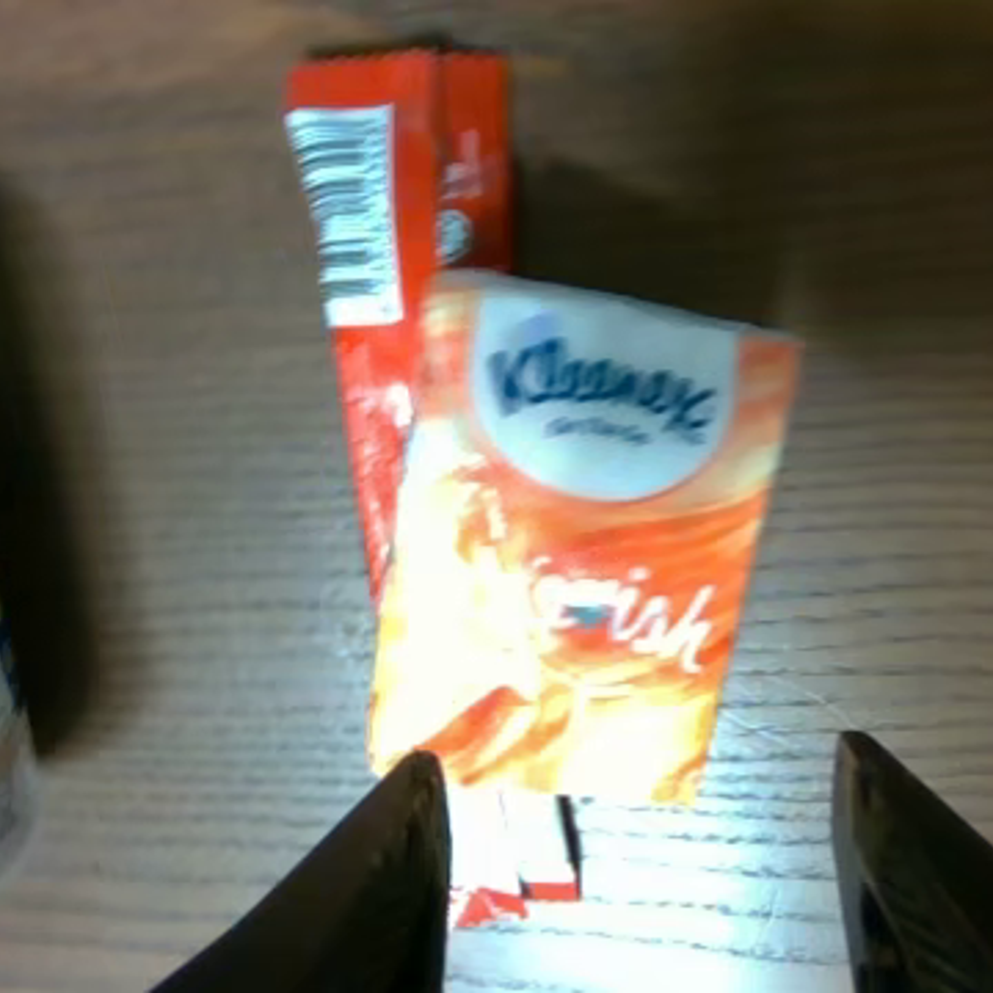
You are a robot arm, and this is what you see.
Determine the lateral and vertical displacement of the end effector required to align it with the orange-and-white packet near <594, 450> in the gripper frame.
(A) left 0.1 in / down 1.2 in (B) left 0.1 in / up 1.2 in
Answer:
(B)
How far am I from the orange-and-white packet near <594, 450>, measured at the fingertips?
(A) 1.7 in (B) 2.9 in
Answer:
(A)
